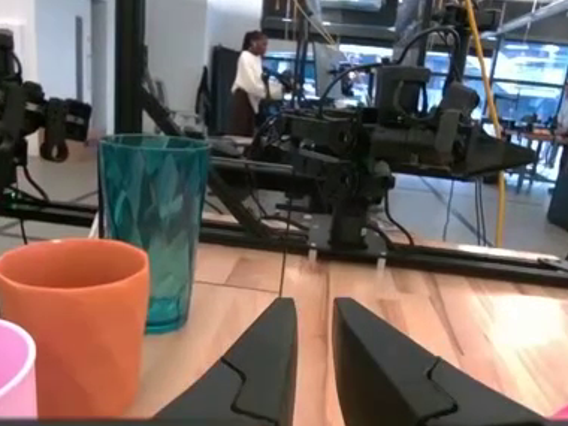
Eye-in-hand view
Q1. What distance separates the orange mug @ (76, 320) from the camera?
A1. 25.2 centimeters

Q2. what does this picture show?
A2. it's a gripper's view of a wooden table with cups on it and black robotic equipment behind.

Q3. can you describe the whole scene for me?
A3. a dark gripper reaches over a light wooden tabletop with some colorful cups on the left side. behind the table there's a black metal frame with robot arms and cables. further back, a person in a white top stands in a bright room with big windows.

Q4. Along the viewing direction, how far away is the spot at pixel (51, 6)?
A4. 501.6 centimeters

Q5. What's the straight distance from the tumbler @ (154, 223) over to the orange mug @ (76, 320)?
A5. 13.7 centimeters

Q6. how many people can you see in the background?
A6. just one

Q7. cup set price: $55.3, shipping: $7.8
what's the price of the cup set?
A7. the cup set costs $55.3.

